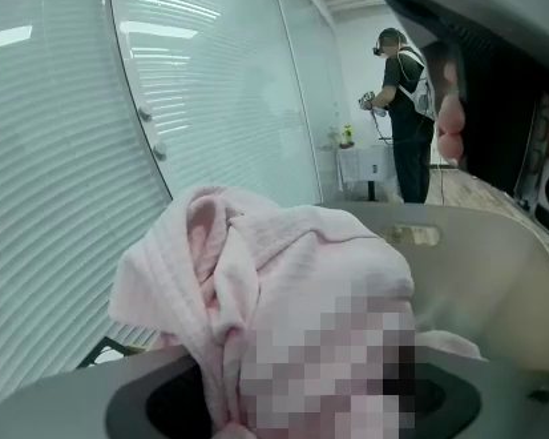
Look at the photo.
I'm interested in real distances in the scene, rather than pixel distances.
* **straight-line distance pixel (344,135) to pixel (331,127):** 0.42 meters
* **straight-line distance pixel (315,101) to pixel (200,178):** 1.26 meters
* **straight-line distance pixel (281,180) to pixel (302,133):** 0.43 meters
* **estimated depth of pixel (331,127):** 1.76 meters
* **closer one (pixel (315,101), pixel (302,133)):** Pixel (302,133)
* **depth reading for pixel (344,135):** 2.09 meters
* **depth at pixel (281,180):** 0.95 meters
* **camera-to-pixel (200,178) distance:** 0.55 meters
